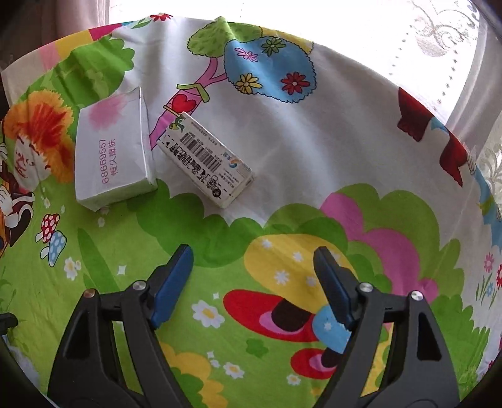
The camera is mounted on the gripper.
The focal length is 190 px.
What's the narrower carton located at (205, 160)'s width? Answer in a sentence. Answer: Side to side, the width of the narrower carton located at (205, 160) is about 32 mm.
How far is the white box located at (113, 151) from where the picture was taken? Answer in a sentence. Answer: Looking through the camera, the white box located at (113, 151) is about 112 mm away.
How far off is the white box located at (113, 151) from the narrower carton located at (205, 160)? Answer in a sentence. Answer: A straight line from the narrower carton located at (205, 160) to the white box located at (113, 151) would be 73 mm long.
